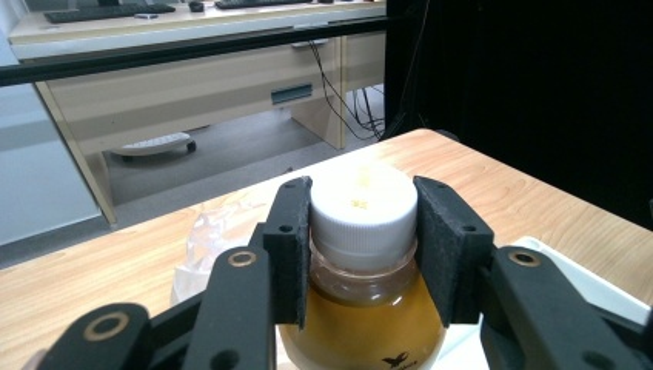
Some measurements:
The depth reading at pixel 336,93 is 5.6 ft.
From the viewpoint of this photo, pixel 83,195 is 4.3 ft away.
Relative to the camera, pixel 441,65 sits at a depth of 5.1 ft.
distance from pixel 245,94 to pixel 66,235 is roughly 3.0 ft
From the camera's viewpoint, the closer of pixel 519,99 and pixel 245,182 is pixel 519,99.
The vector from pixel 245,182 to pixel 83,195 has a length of 2.2 ft.
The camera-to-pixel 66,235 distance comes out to 4.4 ft.
